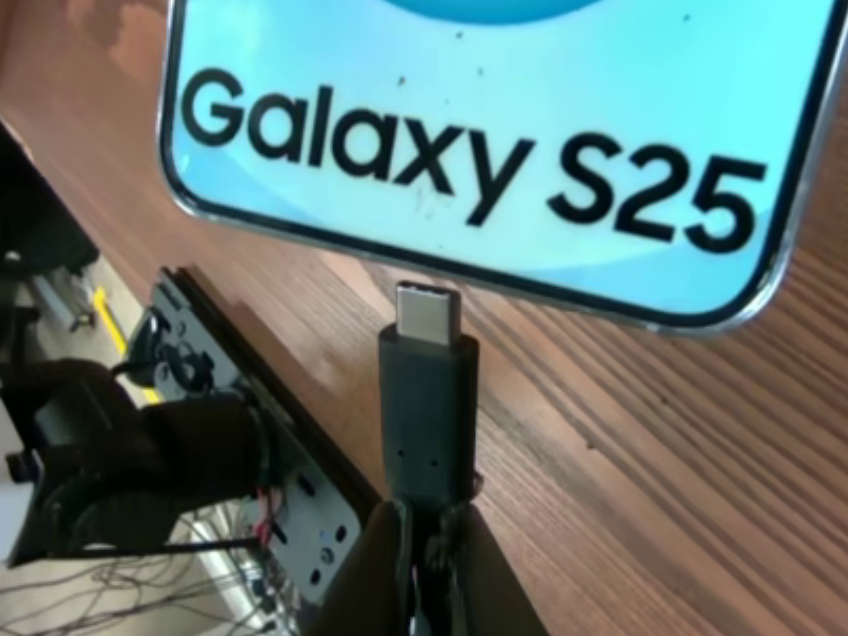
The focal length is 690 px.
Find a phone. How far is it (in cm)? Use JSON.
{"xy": [499, 95], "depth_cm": 6.7}
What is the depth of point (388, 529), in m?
0.081
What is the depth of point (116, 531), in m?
0.304
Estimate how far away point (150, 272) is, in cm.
52.4
